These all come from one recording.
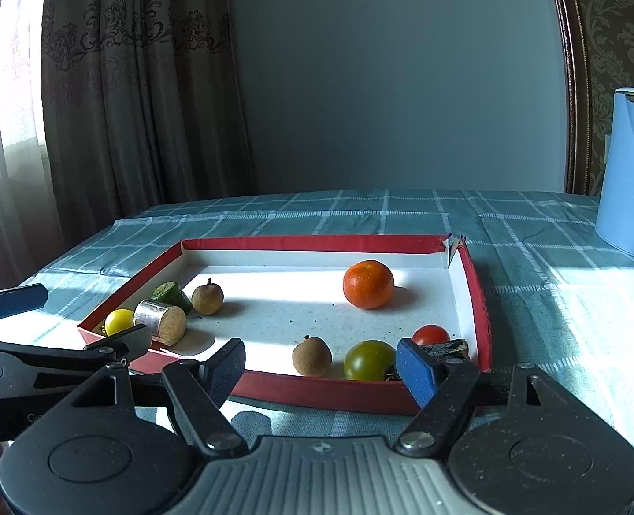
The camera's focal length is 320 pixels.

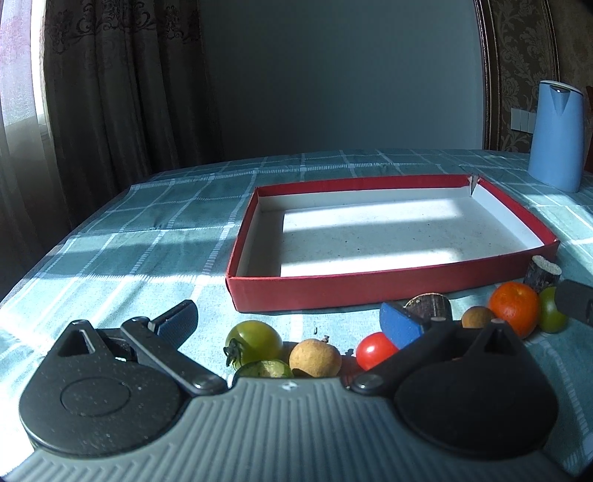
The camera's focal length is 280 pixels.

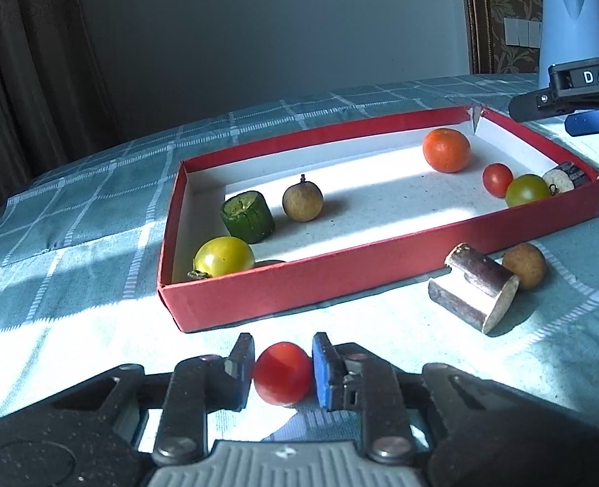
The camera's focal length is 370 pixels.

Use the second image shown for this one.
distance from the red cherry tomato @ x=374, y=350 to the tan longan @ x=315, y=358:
3.4 cm.
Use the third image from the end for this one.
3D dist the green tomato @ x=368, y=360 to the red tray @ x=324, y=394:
3.2 cm.
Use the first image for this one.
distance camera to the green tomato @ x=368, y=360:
18.3 cm.
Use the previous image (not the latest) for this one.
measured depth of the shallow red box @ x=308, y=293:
18.9 cm.
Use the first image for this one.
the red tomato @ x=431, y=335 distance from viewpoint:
20.8 cm.
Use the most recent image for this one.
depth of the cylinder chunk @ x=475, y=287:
15.3 cm.
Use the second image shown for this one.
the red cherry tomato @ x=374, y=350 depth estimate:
14.1 cm.
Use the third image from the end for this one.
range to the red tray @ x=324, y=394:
17.3 cm.
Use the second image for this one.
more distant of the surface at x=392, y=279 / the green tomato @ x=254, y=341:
The surface at x=392, y=279.
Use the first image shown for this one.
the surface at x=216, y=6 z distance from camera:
104.8 cm.
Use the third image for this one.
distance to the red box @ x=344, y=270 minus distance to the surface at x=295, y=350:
3.9 cm.
